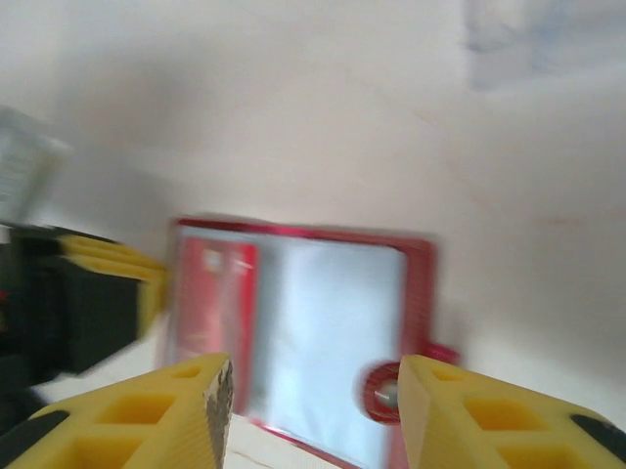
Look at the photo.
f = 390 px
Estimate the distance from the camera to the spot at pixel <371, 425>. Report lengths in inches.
6.5 in from the camera.
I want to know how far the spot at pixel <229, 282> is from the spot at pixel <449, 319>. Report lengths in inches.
Close to 4.2 in.
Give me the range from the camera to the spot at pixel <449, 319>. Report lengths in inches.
About 6.0 in.
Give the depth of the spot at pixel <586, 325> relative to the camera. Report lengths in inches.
Around 5.0 in.
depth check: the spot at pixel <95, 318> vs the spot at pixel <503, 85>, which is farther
The spot at pixel <95, 318> is the more distant one.
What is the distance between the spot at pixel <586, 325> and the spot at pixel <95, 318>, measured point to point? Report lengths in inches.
Somewhere around 8.1 in.
